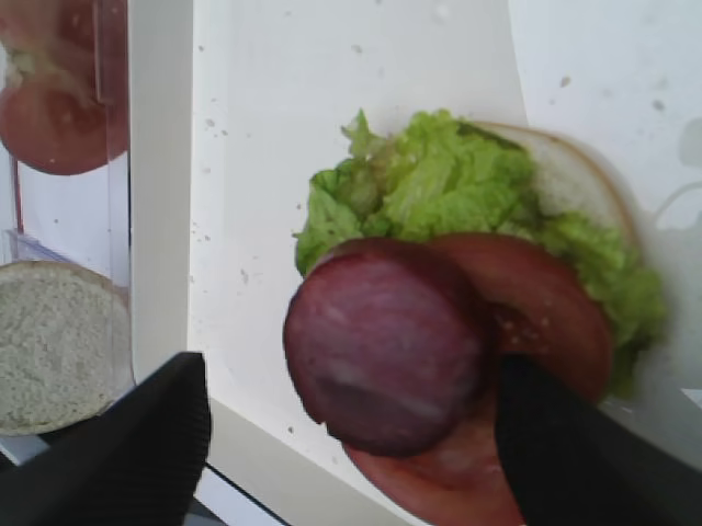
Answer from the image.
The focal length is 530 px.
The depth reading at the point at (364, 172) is 15.0 cm.
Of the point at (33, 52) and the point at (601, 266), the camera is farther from the point at (33, 52).
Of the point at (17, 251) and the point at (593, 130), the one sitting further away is the point at (17, 251).
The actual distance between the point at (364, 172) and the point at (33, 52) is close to 15.5 cm.
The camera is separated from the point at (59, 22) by 21.7 cm.
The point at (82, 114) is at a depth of 23.0 cm.
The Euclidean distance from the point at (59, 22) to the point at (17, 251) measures 20.2 cm.
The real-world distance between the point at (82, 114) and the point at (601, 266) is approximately 21.2 cm.
